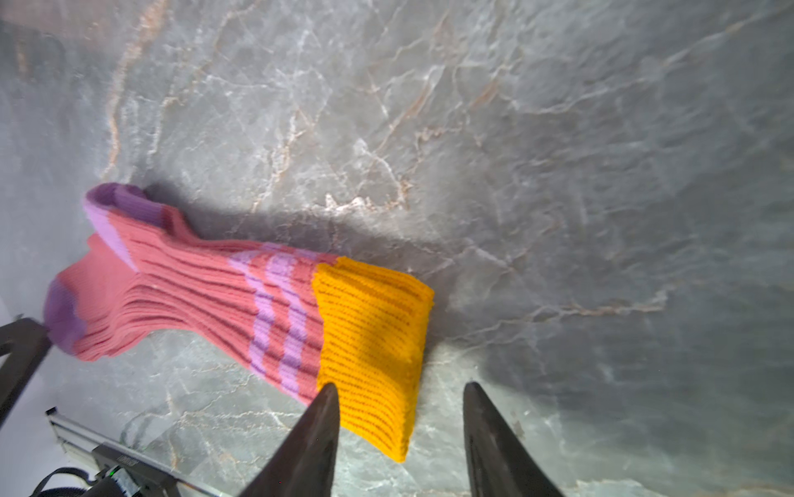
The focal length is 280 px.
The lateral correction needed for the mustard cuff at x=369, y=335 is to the left.
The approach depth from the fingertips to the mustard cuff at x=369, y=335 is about 0.017 m.
